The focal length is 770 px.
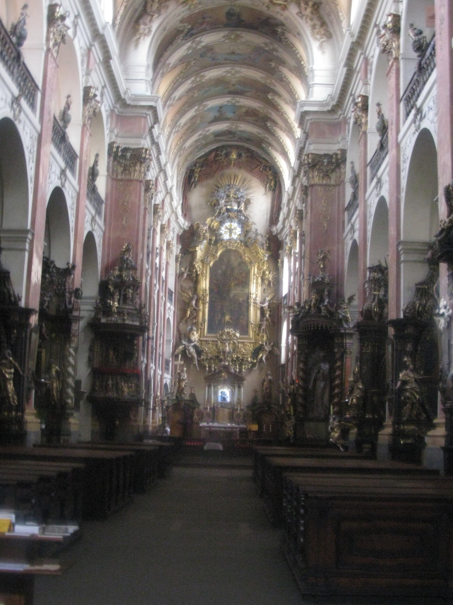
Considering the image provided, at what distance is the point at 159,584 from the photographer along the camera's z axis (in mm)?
6260

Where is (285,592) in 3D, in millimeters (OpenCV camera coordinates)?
(471, 2308, 6153)

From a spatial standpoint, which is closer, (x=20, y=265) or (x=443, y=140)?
(x=443, y=140)

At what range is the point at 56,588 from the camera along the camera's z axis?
599 cm

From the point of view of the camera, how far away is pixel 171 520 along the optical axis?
10183 millimetres

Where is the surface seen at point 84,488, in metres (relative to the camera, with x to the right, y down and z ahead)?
(-1.84, 2.39, 9.97)

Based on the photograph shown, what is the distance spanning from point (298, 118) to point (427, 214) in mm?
11685

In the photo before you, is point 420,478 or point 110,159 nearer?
point 420,478

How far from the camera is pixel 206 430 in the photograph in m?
34.1

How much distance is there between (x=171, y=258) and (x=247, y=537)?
2969cm

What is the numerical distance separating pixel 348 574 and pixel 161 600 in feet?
4.64

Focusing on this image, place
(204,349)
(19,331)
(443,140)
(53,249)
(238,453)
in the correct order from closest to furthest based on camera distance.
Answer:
1. (443,140)
2. (19,331)
3. (53,249)
4. (238,453)
5. (204,349)

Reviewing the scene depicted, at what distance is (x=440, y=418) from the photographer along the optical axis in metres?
11.4

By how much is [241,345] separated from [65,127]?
2271cm

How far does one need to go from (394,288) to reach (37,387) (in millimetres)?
7581

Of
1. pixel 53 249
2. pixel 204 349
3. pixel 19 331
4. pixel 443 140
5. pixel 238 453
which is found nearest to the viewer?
pixel 443 140

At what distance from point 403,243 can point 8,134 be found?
7.52 meters

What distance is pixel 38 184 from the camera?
15.1 m

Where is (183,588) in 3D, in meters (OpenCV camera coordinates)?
(-0.34, 2.28, 6.17)

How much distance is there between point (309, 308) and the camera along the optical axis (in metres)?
22.5

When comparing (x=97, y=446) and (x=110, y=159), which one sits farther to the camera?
(x=110, y=159)

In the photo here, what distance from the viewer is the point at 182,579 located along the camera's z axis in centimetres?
650

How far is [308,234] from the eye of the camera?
2481cm
